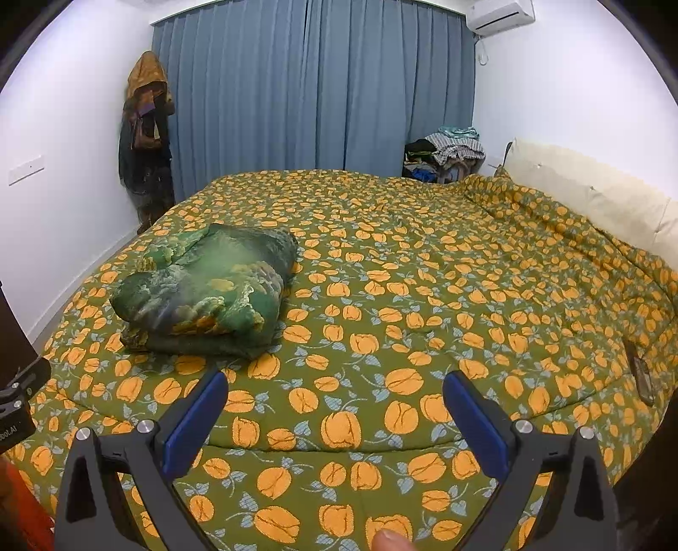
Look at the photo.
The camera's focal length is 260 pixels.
> depth of the surface at 230,491
[millimeters]
186 mm
> Is the surface at 379,289 farther from the camera than the surface at 276,472? (Y/N)
Y
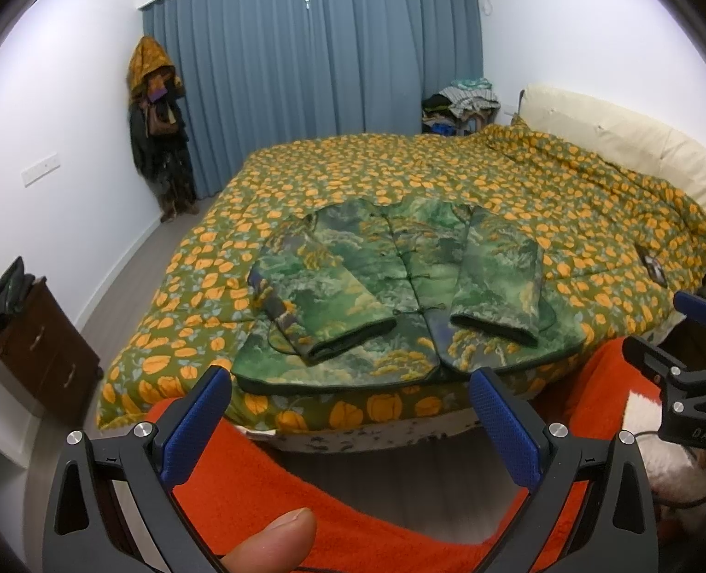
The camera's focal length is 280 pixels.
> depth of the surface at 279,181
[millimeters]
1085 mm
> Is the surface at 364,383 farther from the camera than the orange garment at 306,489? (Y/N)
Y
